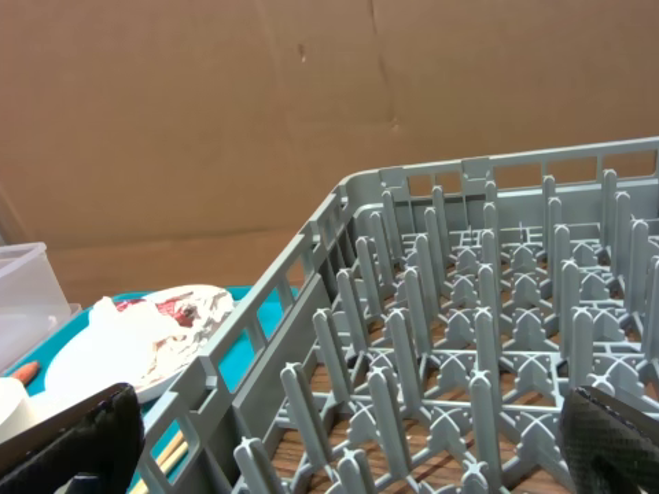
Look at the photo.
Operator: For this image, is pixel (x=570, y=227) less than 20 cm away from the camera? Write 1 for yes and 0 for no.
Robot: 0
